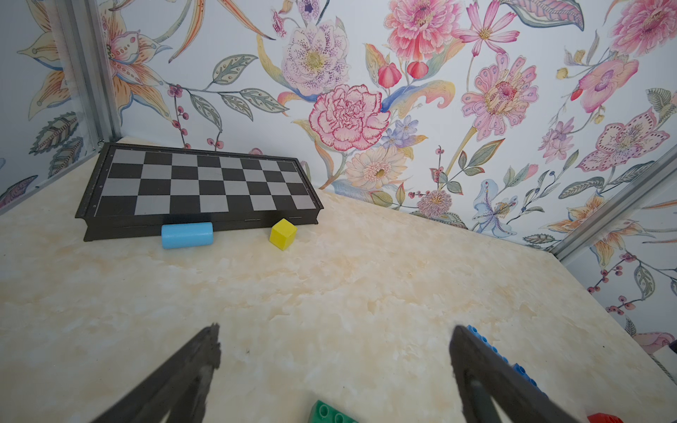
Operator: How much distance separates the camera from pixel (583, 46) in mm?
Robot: It's roughly 425 millimeters from the lens.
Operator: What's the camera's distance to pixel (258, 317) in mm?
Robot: 283 millimeters or so.
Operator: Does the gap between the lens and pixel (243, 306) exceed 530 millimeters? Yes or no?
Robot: no
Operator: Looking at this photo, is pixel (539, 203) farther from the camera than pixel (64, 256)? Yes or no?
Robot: yes
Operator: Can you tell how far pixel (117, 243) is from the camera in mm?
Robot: It's roughly 292 millimeters from the lens.
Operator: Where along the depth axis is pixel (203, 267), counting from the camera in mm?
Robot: Somewhere near 307 millimeters.
